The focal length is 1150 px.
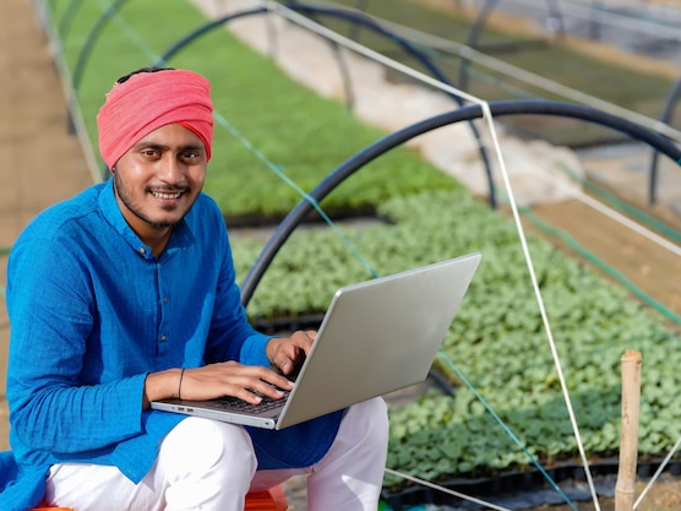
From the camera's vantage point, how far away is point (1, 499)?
2.46m

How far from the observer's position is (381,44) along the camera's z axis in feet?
41.5

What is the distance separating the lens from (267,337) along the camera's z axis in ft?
9.40

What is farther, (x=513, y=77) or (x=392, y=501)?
(x=513, y=77)

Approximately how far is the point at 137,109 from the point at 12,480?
2.90 feet

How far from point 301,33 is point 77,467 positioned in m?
10.1

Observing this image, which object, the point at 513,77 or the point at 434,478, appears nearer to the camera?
the point at 434,478

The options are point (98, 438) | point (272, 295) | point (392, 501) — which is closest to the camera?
point (98, 438)

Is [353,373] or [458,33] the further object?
[458,33]

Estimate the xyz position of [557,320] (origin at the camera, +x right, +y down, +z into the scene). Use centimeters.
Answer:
(97, 29, 513)

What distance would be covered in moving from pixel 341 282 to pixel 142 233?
10.0ft

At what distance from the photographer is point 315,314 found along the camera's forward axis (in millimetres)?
5382

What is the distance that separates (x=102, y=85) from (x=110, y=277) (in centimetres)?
818

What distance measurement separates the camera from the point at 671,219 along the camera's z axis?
6.85 metres

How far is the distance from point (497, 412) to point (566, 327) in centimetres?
98

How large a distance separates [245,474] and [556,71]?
9487 millimetres

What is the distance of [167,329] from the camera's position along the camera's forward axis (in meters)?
2.66

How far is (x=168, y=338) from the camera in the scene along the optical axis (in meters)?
2.67

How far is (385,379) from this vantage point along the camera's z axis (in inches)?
102

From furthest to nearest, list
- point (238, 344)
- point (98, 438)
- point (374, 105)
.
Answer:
point (374, 105) > point (238, 344) > point (98, 438)

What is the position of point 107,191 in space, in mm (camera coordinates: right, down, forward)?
(-523, -143, 2572)

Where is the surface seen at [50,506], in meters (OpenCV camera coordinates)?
(-0.63, 0.55, 2.49)

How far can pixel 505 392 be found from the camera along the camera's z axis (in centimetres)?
439
